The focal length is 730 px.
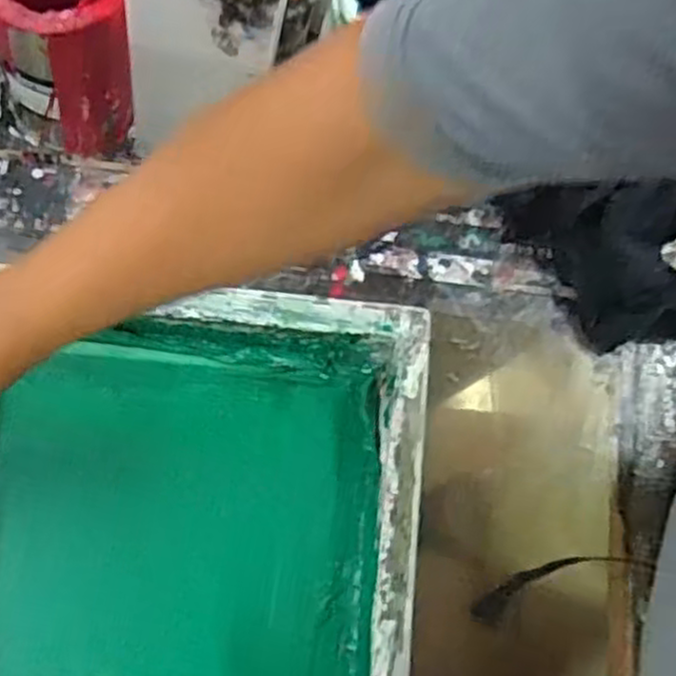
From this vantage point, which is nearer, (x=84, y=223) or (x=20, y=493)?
(x=84, y=223)

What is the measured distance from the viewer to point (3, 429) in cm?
50.7

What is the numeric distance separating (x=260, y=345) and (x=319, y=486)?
4.62 inches

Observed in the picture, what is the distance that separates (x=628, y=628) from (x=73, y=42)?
574 mm

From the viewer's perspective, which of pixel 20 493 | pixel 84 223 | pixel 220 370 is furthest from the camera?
pixel 220 370

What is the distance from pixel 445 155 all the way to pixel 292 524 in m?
0.32

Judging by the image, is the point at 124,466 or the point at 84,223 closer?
the point at 84,223

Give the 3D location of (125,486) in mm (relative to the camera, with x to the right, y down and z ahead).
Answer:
(-162, 113, 529)

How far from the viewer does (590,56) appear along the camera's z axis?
0.26m

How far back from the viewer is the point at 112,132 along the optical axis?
0.57m

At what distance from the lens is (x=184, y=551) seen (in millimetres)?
527

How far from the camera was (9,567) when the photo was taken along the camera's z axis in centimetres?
48.8

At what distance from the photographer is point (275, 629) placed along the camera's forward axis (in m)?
0.52

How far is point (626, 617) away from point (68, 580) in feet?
1.38

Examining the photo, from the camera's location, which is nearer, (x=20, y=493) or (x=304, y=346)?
(x=20, y=493)

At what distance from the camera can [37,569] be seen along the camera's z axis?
0.49 metres

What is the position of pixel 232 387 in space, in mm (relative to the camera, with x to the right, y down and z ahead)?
(-85, 39, 566)

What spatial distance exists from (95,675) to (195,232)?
1.104 ft

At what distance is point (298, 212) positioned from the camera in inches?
13.31

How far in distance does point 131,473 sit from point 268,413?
115 mm

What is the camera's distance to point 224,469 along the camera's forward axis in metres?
0.55

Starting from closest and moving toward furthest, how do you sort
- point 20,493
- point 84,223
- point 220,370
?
point 84,223 → point 20,493 → point 220,370

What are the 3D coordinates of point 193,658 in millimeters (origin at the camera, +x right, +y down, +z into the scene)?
(-104, 233, 501)
